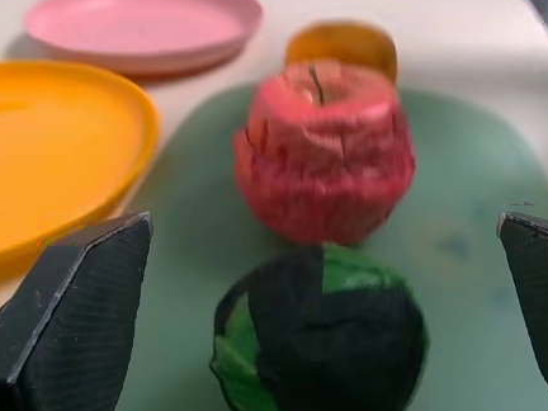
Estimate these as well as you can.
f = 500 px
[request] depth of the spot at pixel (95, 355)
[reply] 7.4 cm
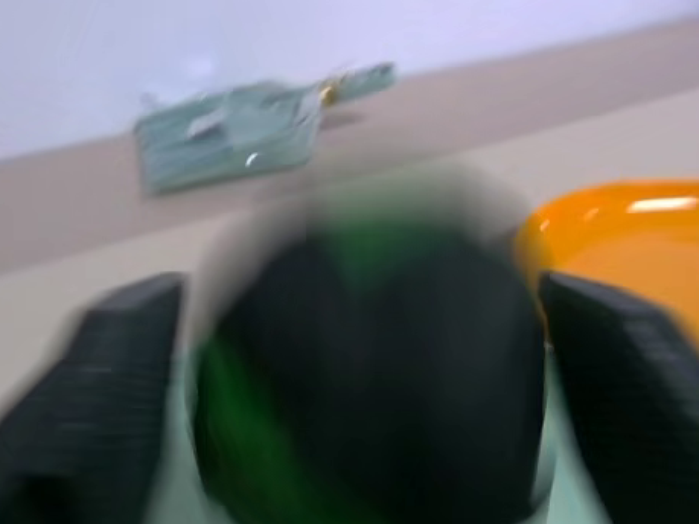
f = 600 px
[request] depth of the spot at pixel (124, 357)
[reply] 7.3 cm
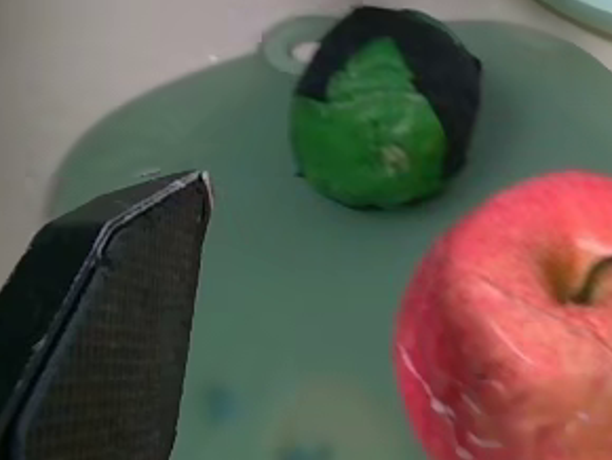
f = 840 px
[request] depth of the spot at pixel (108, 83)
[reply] 31.9 cm
